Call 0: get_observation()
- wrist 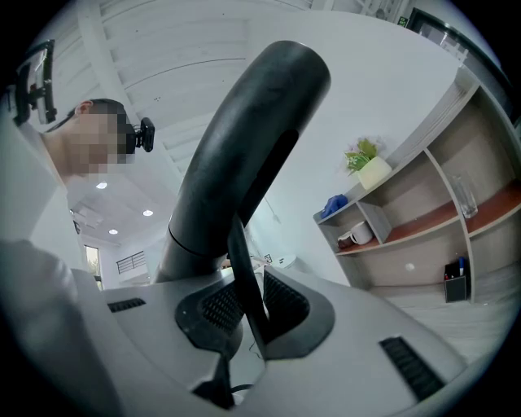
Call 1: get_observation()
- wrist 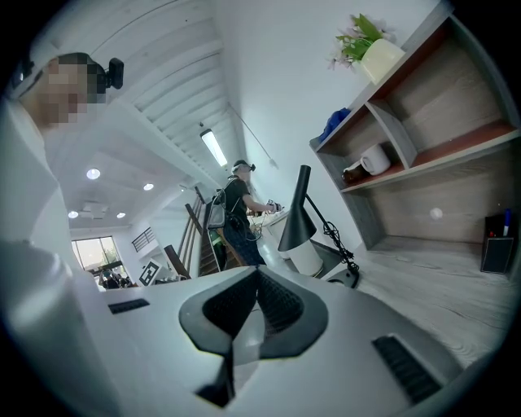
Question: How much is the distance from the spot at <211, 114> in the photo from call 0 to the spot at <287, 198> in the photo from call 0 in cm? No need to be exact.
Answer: Around 130 centimetres

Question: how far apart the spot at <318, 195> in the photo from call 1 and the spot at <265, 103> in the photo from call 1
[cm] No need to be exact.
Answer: Around 95 centimetres

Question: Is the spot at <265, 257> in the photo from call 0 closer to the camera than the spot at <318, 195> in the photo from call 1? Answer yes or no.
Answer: No

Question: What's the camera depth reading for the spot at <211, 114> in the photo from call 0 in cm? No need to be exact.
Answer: Around 114 centimetres

